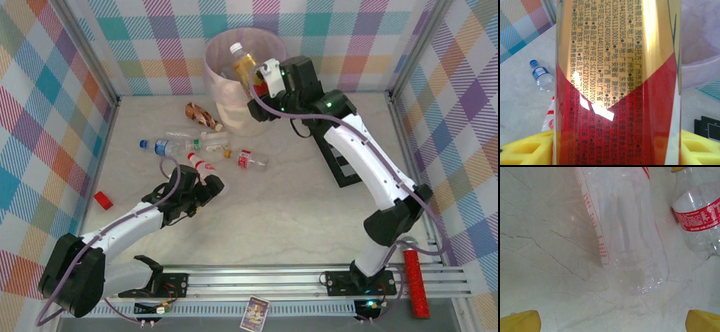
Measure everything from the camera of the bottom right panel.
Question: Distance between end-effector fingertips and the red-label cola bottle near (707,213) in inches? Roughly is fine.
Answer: 6 in

